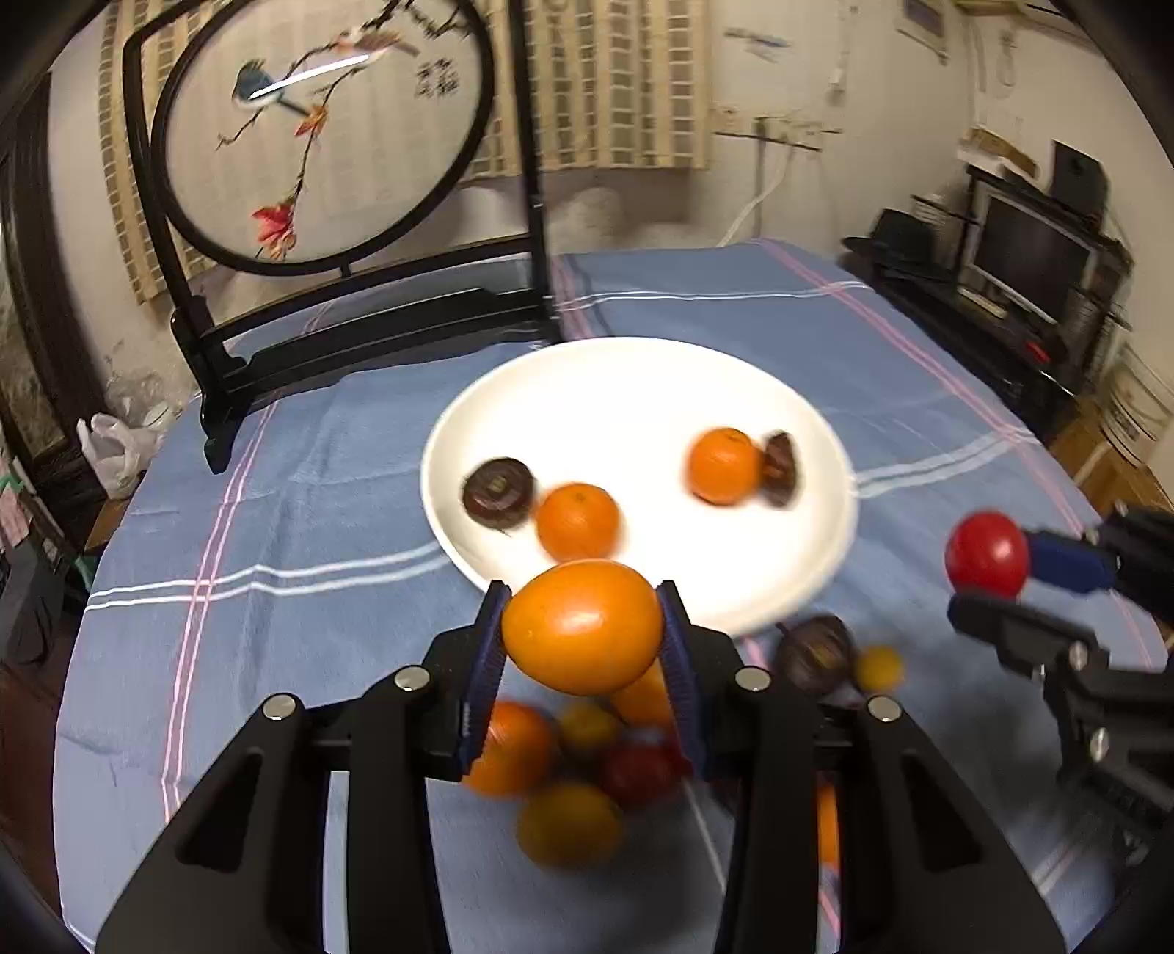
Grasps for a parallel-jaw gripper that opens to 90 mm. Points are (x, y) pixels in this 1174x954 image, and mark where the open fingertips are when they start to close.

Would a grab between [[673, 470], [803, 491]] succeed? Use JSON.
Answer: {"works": true}

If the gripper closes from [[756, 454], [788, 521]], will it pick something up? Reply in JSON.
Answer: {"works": true}

